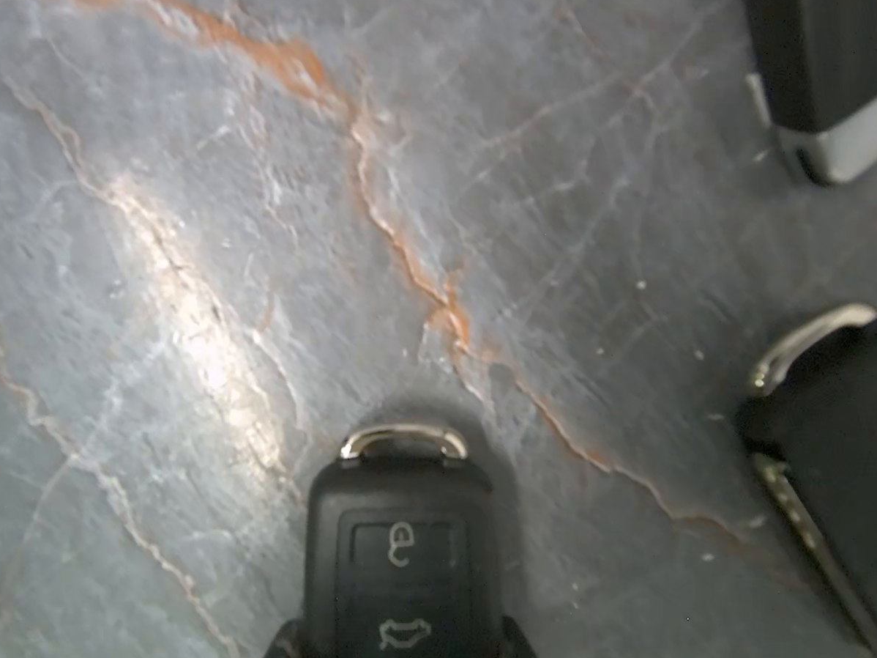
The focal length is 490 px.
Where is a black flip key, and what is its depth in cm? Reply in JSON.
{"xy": [404, 618], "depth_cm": 8.0}
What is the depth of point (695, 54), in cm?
8.6
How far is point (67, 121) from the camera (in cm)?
8.9
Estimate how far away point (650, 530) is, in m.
0.10
